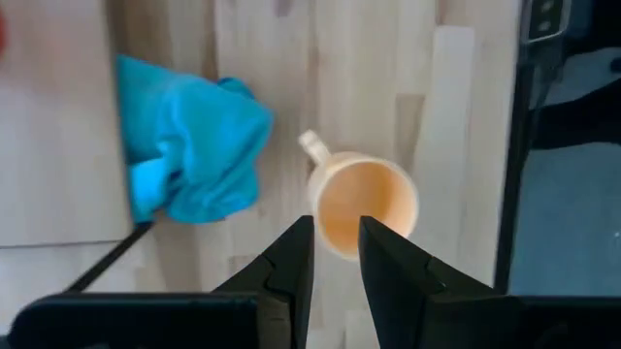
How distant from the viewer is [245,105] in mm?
283

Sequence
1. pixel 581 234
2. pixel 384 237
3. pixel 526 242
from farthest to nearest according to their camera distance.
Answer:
pixel 581 234 → pixel 526 242 → pixel 384 237

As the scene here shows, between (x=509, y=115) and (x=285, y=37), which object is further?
(x=509, y=115)

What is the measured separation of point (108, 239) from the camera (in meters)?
0.280

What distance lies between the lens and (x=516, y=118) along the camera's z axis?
1.171 ft

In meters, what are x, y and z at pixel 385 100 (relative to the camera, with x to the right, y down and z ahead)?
(0.078, -0.082, 0.335)

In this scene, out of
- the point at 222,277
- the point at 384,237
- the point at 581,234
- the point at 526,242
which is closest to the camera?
the point at 384,237

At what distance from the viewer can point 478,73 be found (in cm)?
34.3

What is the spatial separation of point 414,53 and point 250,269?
12.86 inches

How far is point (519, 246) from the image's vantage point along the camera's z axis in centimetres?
38.6

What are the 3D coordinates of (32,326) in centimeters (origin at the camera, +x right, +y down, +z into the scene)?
(-3.2, 1.7, 3.6)

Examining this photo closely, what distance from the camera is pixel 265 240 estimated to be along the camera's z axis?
343 millimetres

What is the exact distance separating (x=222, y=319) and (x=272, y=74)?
30.7 cm

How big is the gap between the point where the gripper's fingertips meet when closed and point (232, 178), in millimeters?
217

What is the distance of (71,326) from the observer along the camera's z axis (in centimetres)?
3.5

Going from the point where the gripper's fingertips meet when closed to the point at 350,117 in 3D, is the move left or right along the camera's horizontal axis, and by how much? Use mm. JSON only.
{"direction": "right", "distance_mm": 30}

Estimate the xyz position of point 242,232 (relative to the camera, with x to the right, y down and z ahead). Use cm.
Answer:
(-7.6, 6.0, 33.8)

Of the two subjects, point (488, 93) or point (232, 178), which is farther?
point (488, 93)

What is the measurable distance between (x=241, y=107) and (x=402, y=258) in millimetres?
238

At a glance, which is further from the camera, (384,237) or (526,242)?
(526,242)

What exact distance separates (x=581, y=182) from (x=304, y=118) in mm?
1383

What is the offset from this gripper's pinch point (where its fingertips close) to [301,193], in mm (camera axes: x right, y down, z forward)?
(-22, -1, 229)

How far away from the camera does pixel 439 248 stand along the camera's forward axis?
0.371 metres

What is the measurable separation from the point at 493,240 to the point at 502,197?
5.4cm

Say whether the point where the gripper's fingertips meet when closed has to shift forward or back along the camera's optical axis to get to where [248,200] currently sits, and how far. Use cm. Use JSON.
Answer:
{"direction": "forward", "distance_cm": 21.3}

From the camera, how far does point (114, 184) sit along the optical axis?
0.898 ft

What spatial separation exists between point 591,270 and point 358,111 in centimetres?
155.7
